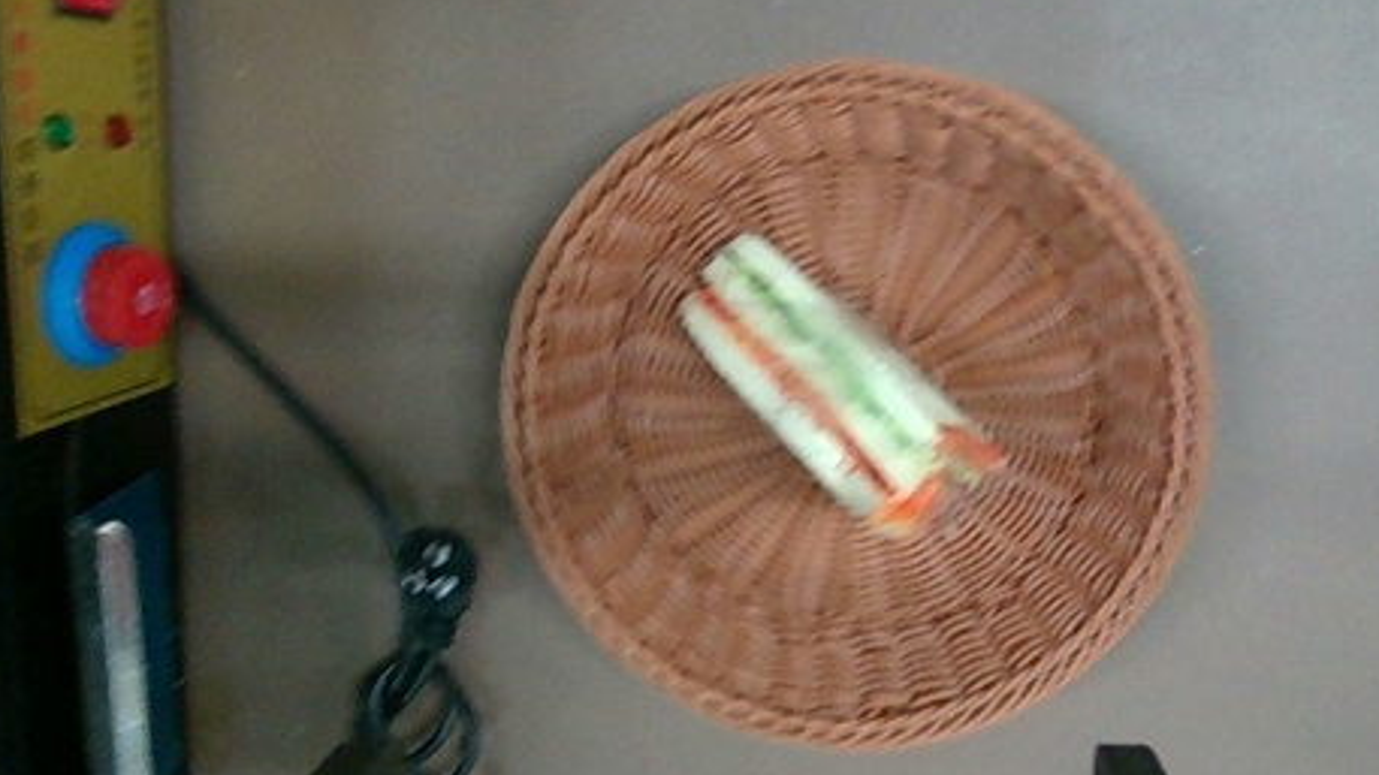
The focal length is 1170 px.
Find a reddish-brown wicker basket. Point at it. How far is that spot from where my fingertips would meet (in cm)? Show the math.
Where the fingertips would meet: at (757, 761), depth ~ 16.3 cm
Reddish-brown wicker basket: at (927, 191), depth ~ 50.4 cm
Forward = object depth - fingertip depth = 50.4 - 16.3 = 34.1 cm
Right of the fingertips ~ 4.8 cm
Down from the fingertips ~ -13.6 cm
Total distance = sqrt(forward**2 + right**2 + down**2) = sqrt(34.1**2 + 4.8**2 + (-13.6)**2) = 37.0 cm
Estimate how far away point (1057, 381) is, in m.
0.519
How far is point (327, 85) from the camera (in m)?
0.515
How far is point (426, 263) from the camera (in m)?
0.530
